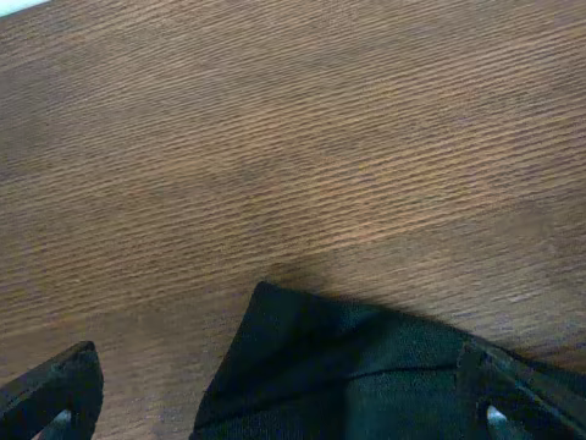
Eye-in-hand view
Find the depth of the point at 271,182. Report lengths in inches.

6 inches

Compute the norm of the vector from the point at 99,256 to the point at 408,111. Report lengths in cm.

13 centimetres

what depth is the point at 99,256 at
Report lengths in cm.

16 centimetres

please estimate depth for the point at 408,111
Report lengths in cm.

15 centimetres

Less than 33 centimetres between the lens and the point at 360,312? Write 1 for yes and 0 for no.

1

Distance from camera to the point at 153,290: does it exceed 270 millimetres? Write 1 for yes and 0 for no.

0

